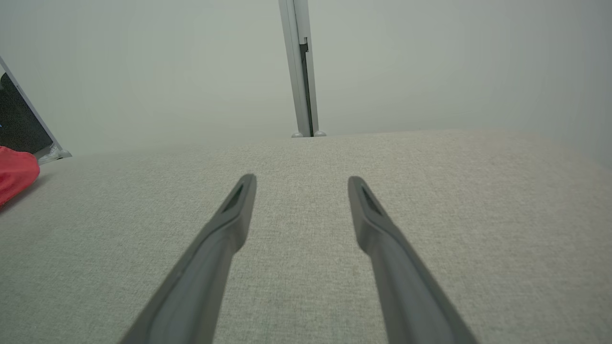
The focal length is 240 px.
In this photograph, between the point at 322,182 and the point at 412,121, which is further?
the point at 412,121

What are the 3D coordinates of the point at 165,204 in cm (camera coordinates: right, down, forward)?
(-17.4, 4.4, 29.0)

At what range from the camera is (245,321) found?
0.542ft

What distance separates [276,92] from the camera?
26.49 inches

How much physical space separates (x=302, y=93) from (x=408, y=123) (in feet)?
1.019

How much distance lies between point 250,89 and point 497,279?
66.9 centimetres

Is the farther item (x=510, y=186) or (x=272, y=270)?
(x=510, y=186)

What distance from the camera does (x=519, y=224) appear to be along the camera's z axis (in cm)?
20.8

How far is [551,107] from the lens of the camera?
22.76 inches

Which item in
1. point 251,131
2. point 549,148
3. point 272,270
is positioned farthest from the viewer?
point 251,131

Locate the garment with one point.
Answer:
[16,172]

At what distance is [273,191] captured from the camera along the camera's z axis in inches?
11.21

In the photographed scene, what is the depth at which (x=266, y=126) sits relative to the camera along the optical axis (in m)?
0.730

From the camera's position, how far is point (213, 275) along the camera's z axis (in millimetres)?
64

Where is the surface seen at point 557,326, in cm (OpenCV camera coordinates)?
(16.5, 10.3, 13.9)

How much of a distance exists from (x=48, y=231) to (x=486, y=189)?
52.3 centimetres

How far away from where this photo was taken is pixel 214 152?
418 millimetres

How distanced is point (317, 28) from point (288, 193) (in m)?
0.484
